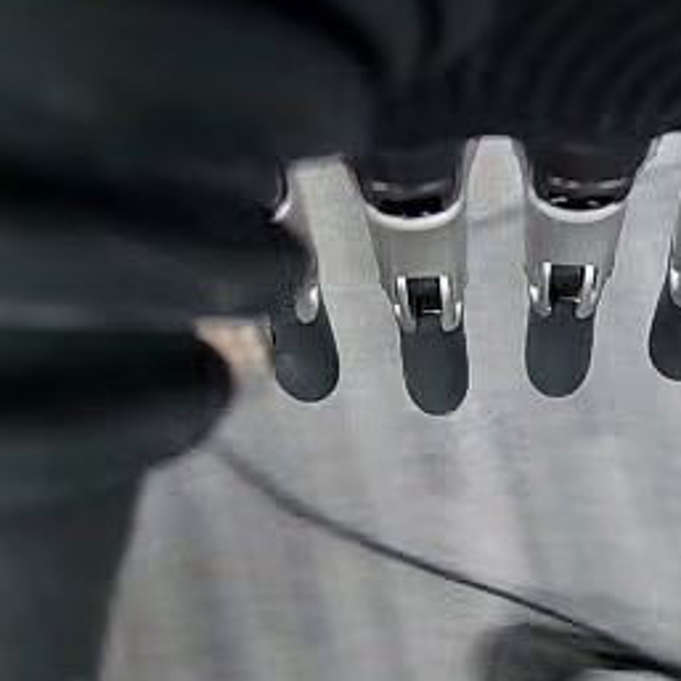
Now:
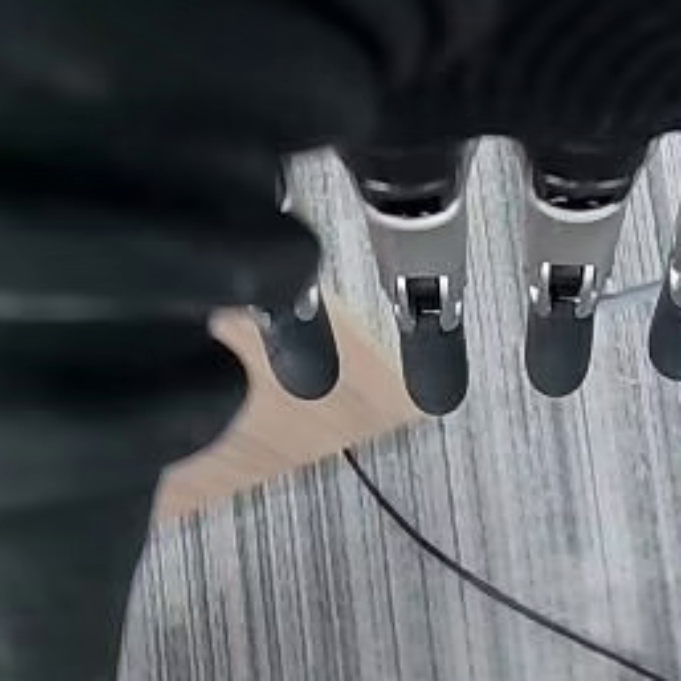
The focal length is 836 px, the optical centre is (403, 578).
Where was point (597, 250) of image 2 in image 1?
on the gripper
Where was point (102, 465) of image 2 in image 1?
on the gripper
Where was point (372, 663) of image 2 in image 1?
[254, 630]
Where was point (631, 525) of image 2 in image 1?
[502, 465]
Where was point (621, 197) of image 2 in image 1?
on the gripper
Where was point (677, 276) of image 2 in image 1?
on the gripper
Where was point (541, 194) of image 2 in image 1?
on the gripper
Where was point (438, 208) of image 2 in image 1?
on the gripper
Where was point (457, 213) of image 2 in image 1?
on the gripper
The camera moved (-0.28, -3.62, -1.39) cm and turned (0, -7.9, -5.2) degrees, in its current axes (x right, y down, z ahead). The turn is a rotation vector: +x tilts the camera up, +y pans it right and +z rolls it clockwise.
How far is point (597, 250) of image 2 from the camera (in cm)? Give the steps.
In image 1: it moves with the camera, so can't triangulate
Depth by eye ~ 14.6 cm
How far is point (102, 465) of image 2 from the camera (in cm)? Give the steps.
In image 1: it moves with the camera, so can't triangulate
Depth by eye ~ 6.2 cm
